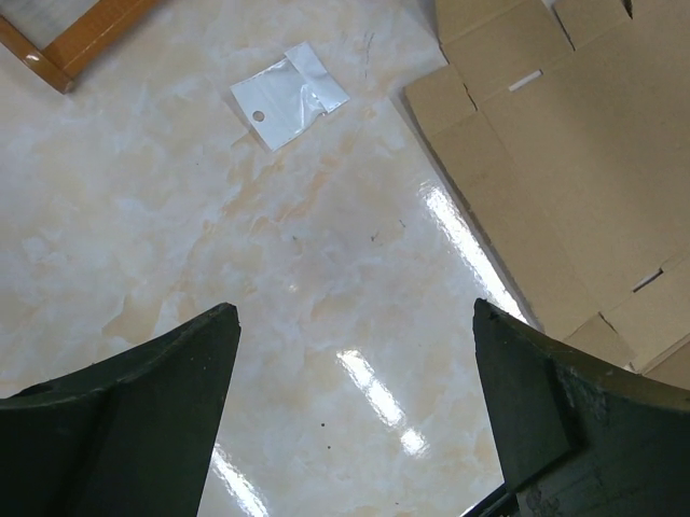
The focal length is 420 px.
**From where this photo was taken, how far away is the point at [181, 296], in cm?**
28.1

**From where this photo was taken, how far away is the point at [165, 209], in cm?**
28.2

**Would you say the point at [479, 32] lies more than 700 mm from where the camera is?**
No.

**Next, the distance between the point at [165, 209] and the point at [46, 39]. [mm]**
137

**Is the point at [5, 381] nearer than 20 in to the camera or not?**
Yes.

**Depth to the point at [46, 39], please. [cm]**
27.8

